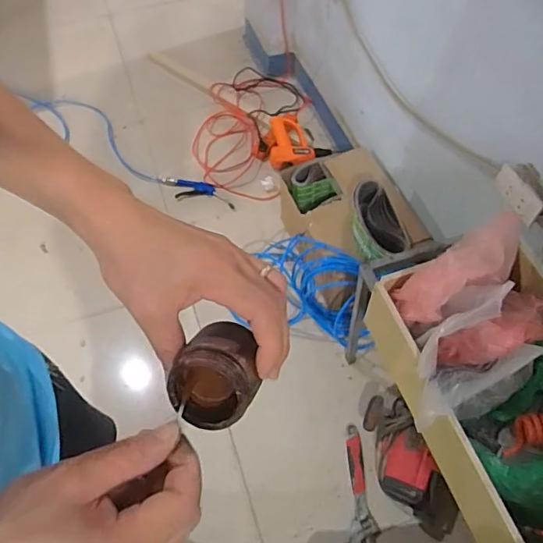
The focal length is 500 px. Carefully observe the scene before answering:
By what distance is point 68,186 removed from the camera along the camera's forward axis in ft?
1.096

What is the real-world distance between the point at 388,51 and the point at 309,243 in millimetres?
558

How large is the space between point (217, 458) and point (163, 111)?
1.417 metres

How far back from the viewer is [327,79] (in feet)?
5.582

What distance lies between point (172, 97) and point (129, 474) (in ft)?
6.503

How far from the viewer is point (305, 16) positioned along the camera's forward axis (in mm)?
1679

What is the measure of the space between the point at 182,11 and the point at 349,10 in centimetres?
128.0

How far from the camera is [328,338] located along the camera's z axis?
1422 mm

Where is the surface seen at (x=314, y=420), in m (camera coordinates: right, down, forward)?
(0.115, 0.398, 1.345)

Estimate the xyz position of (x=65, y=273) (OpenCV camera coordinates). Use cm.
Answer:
(-65.3, 0.6, 159.7)

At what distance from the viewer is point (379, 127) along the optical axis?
4.933 feet

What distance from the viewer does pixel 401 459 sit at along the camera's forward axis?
1.187 meters

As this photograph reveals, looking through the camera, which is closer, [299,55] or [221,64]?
[299,55]

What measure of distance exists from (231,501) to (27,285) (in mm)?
889

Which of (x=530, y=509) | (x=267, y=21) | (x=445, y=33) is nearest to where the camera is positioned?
(x=530, y=509)

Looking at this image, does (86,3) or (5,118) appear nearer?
(5,118)

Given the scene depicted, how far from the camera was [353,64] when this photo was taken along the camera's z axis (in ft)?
5.043

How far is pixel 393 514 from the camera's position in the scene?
1.172 meters

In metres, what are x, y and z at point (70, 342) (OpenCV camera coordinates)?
(-0.593, 0.211, 1.488)

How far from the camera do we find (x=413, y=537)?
120.5 centimetres

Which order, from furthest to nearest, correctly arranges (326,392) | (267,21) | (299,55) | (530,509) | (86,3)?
(86,3)
(267,21)
(299,55)
(326,392)
(530,509)

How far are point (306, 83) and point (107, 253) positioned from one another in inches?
66.16

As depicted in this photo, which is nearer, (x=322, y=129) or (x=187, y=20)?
(x=322, y=129)
